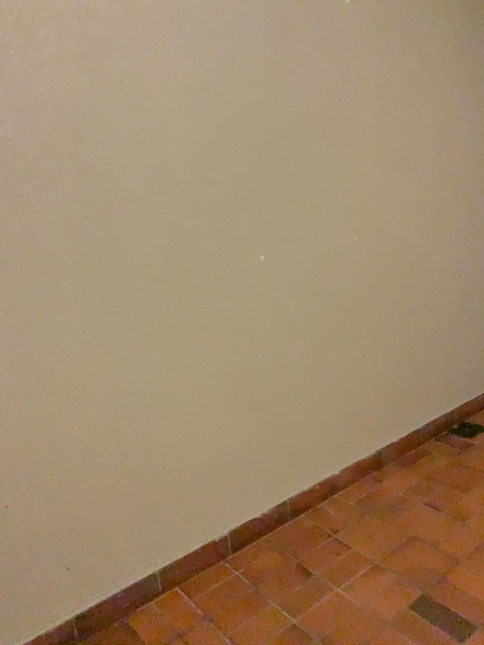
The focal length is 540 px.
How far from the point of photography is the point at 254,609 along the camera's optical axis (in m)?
1.76

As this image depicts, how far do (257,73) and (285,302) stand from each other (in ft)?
2.65

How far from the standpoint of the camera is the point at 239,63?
1756mm

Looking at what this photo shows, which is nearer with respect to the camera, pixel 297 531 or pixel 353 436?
pixel 297 531

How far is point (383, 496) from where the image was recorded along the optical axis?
7.54 ft

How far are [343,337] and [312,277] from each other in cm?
33

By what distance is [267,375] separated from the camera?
2.04 m

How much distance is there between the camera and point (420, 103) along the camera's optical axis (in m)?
2.35

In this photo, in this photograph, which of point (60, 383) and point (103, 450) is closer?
point (60, 383)

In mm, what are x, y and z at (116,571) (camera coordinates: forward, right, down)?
(1754, -409, 840)

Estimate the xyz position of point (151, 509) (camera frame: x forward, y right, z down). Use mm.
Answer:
(1802, -302, 651)

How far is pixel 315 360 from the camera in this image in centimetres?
218

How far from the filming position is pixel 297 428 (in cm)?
218

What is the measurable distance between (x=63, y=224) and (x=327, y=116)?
111 cm

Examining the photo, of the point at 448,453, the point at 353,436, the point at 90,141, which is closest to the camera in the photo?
the point at 90,141

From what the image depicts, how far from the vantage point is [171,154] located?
165 centimetres

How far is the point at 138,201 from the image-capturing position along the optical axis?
5.26 feet

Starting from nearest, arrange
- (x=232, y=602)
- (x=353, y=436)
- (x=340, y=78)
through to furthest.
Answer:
(x=232, y=602) < (x=340, y=78) < (x=353, y=436)

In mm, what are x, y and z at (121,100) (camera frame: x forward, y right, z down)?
(1527, -342, -612)

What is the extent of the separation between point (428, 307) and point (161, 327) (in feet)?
4.78

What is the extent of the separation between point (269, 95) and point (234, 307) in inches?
29.2

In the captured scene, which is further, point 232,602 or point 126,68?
point 232,602

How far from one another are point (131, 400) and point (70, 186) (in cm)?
67
